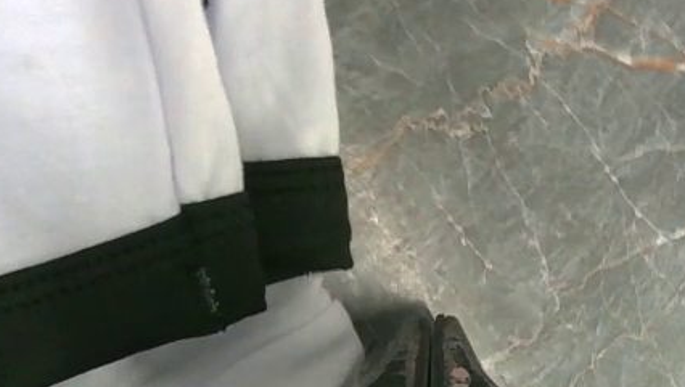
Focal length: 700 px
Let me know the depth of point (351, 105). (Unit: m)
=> The depth is 0.147m.
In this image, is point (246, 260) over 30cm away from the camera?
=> No.
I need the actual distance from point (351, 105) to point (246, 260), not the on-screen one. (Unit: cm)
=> About 4.6cm, straight-line.
